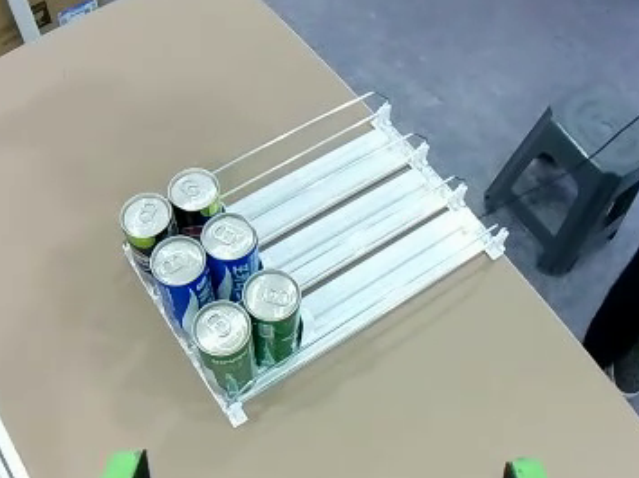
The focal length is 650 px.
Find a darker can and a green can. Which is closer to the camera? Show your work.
Darker can: pixel (194, 192), depth ≈ 63.6 cm
Green can: pixel (221, 329), depth ≈ 55.7 cm
Depths: 55.7 < 63.6
Closer: green can
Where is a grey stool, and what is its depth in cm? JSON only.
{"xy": [578, 125], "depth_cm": 147.7}
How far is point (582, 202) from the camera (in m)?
1.541
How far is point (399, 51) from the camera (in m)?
2.102
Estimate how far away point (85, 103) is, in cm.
84.1
